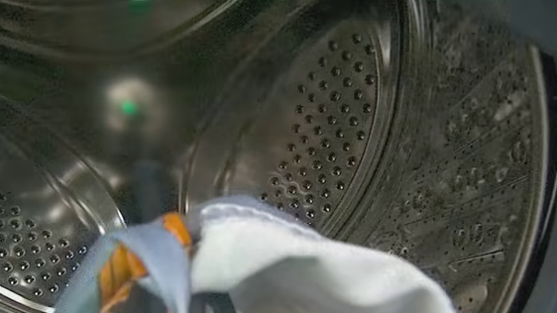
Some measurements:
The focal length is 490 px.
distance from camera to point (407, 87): 18 inches
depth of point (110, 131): 17 inches
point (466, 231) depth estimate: 15 inches
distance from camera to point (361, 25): 18 inches
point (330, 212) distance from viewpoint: 19 inches
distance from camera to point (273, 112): 18 inches
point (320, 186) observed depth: 19 inches
